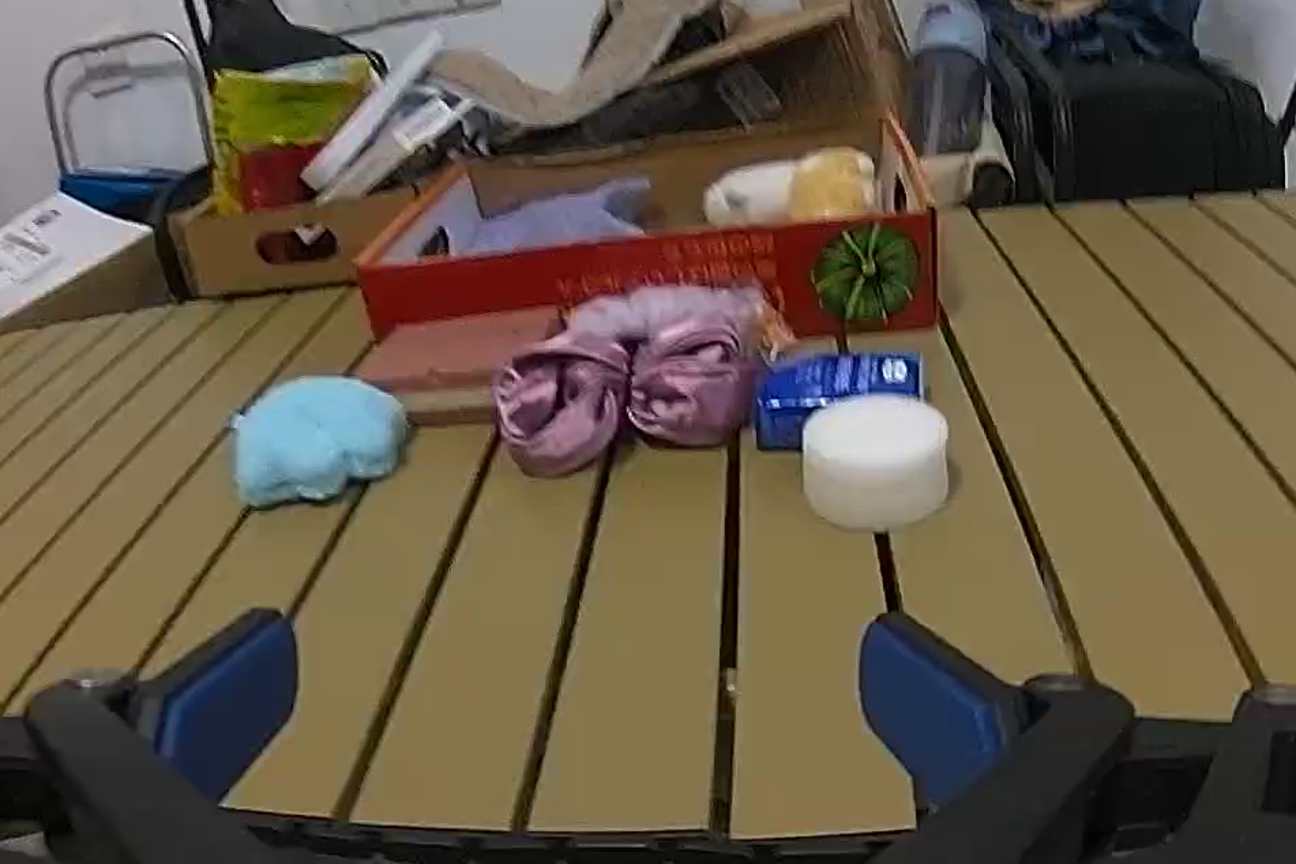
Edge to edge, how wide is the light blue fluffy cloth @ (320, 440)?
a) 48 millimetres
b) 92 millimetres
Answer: b
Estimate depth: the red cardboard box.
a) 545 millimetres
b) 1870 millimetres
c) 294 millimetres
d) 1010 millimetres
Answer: a
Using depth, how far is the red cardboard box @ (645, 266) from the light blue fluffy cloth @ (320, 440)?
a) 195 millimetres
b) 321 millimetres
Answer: a
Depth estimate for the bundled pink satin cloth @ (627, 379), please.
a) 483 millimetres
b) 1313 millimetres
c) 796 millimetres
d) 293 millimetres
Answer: a
